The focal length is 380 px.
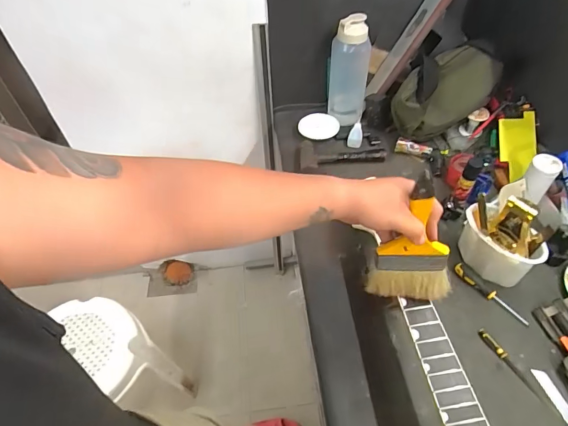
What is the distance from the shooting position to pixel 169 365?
1.177 meters

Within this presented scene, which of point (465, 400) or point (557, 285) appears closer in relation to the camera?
point (465, 400)

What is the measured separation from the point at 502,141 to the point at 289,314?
94.3 centimetres

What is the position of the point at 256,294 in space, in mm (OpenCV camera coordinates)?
(-109, 322, 1520)

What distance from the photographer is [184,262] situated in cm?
159.4

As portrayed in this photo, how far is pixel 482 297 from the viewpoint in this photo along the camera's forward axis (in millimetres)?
691

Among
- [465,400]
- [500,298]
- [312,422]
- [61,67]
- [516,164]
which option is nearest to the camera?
[465,400]

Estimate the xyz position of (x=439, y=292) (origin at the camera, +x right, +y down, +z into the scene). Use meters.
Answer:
(0.233, 0.118, 0.571)

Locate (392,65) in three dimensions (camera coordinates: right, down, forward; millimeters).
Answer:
(266, -361, 936)

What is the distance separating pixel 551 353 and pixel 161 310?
50.31 inches

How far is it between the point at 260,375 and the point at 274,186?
3.602 feet

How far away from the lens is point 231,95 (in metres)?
1.071

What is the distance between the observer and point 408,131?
0.921 metres

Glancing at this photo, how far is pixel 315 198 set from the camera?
45.7cm

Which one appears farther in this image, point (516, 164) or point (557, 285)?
point (516, 164)

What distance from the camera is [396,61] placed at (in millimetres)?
926

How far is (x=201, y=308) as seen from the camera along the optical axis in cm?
150.5

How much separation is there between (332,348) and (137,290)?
1.104 metres

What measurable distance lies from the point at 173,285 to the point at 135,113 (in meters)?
0.804

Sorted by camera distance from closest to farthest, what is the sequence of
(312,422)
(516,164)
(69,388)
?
(69,388)
(516,164)
(312,422)

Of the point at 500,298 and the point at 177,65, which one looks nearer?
the point at 500,298

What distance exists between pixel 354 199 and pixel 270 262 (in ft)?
3.712

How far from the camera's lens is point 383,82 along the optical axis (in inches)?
38.51
